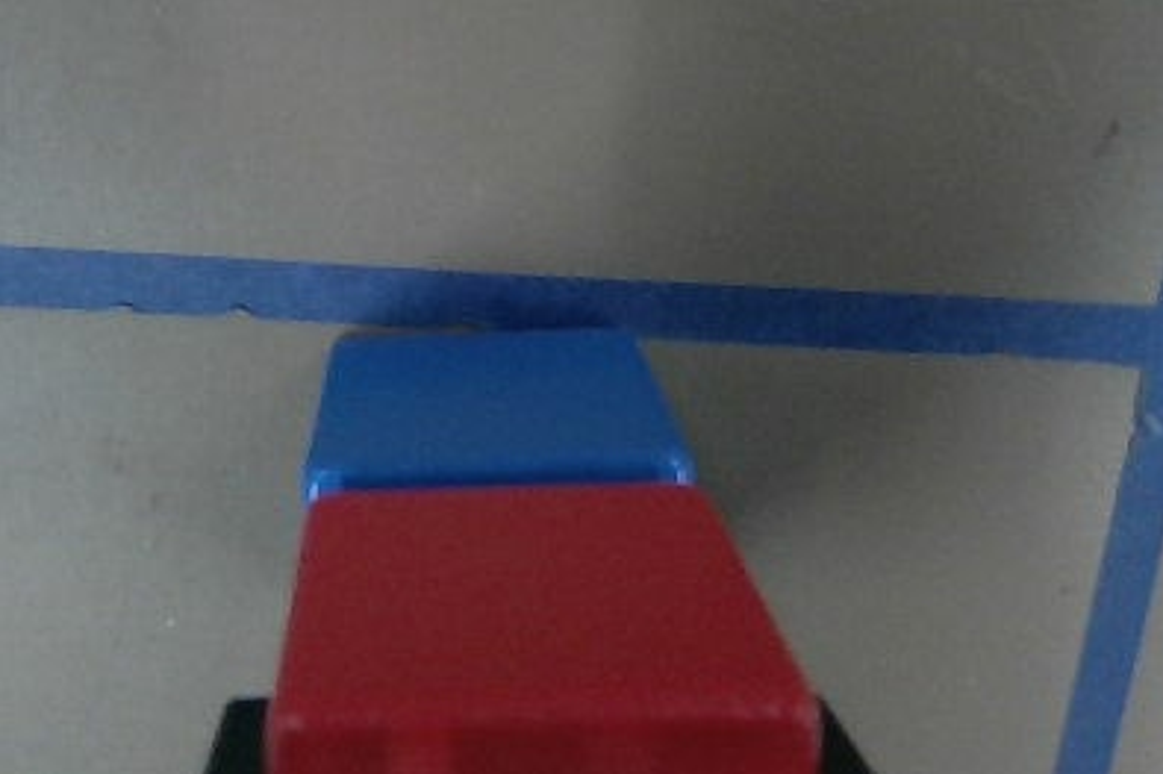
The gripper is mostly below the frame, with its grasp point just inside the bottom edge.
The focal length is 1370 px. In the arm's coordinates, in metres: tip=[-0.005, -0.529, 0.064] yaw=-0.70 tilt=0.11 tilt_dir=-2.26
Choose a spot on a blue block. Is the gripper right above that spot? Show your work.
Blue block: pixel (528, 407)
Where the gripper would land: (521, 769)
Offset right in the image ≈ 0.003 m
Offset up in the image ≈ 0.032 m
Image right, in the arm's axes = (cos(yaw), sin(yaw)) = (cos(-0.70), sin(-0.70)) = (0.765, -0.644)
Image up, in the arm's axes = (-sin(yaw), cos(yaw)) = (0.644, 0.765)
Move = offset right · image right + offset up · image up = 0.003 · (0.765, -0.644) + 0.032 · (0.644, 0.765) = (0.023, 0.023) m
Target = tip + move = (-0.005, -0.529) + (0.023, 0.023) = (0.018, -0.506) m
Distance to move = √(0.023² + 0.023²) = 0.033 m
Lined up (within 0.02 m)? 0.033 ≥ 0.02, so no
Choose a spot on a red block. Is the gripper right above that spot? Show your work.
Red block: pixel (543, 740)
Where the gripper would land: (521, 769)
Offset right in the image ≈ -0.001 m
Offset up in the image ≈ 0.023 m
Image right, in the arm's axes = (cos(yaw), sin(yaw)) = (cos(-0.70), sin(-0.70)) = (0.765, -0.644)
Image up, in the arm's axes = (-sin(yaw), cos(yaw)) = (0.644, 0.765)
Move = offset right · image right + offset up · image up = -0.001 · (0.765, -0.644) + 0.023 · (0.644, 0.765) = (0.014, 0.018) m
Target = tip + move = (-0.005, -0.529) + (0.014, 0.018) = (0.009, -0.511) m
Distance to move = √(0.014² + 0.018²) = 0.023 m
Lined up (within 0.02 m)? 0.023 ≥ 0.02, so no
